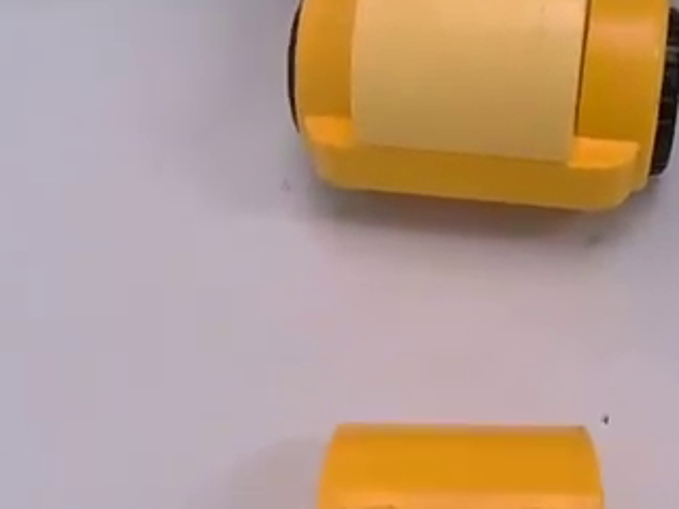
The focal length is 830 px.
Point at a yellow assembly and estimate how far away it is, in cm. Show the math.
Location: (489, 58)
Opposite edges: (301, 2), (674, 11)
Apparent size = √((674 - 301)² + (11 - 2)²) = 373 px
Actual size ≈ 5.6 cm
Depth = focal length × actual size / apparent size = 830 × 5.6 / 373 = 12.5 cm
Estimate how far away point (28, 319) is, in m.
0.136
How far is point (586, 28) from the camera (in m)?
0.117
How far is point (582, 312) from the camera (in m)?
0.131
